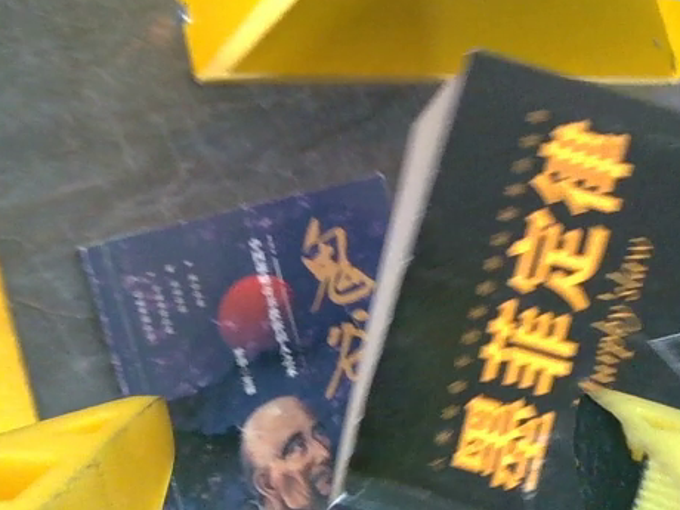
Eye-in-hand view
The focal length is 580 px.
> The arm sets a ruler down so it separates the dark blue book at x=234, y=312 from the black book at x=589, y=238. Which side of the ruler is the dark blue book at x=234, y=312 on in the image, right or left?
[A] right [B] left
B
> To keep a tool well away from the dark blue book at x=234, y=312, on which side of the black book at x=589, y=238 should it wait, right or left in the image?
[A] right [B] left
A
